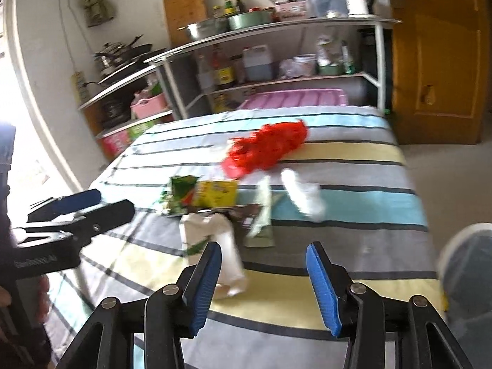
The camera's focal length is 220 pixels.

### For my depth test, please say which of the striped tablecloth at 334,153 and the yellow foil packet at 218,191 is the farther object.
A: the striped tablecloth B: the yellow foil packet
A

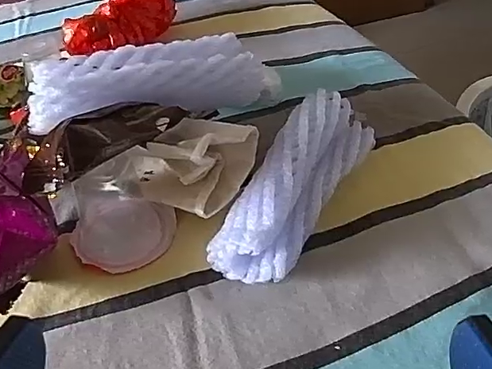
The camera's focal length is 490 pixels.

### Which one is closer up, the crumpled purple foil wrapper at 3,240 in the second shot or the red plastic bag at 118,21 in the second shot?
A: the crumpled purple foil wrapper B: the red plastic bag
A

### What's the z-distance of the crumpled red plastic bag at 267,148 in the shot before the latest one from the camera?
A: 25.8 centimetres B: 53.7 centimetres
A

